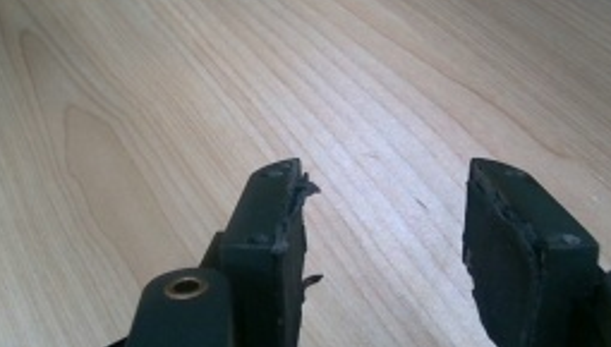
range to the spot at <396, 250>: 6.6 inches
range to the spot at <413, 329>: 6.1 inches
range to the spot at <427, 250>: 6.5 inches
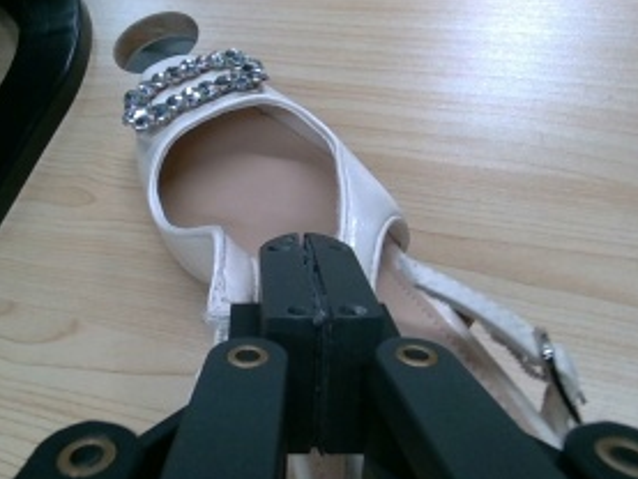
range to the spot at <21, 79>: 10.0 inches
range to the spot at <623, 148>: 8.3 inches
range to the spot at <415, 217>: 8.0 inches
